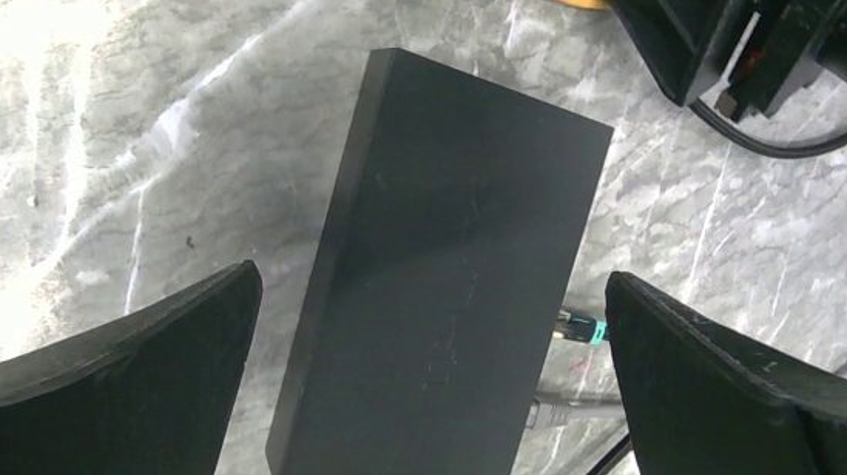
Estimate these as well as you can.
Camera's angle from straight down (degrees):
27
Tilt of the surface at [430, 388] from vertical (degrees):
90
